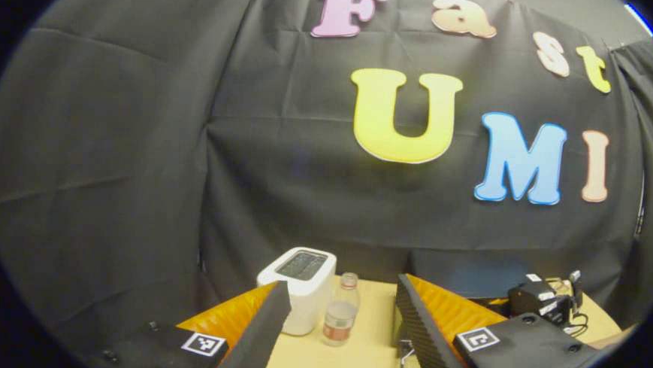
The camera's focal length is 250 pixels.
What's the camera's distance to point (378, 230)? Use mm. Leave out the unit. 736
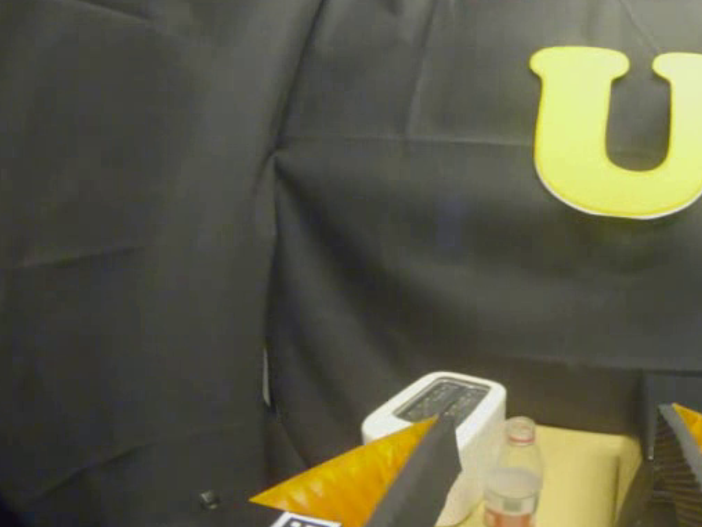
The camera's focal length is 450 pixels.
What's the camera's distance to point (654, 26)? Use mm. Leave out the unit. 544
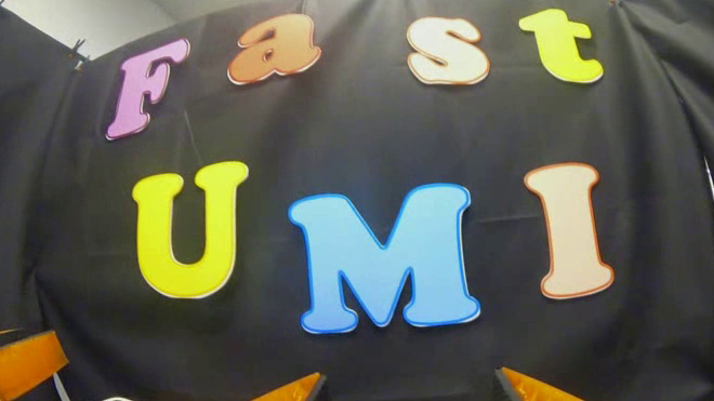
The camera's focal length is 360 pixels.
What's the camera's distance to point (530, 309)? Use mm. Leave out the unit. 554
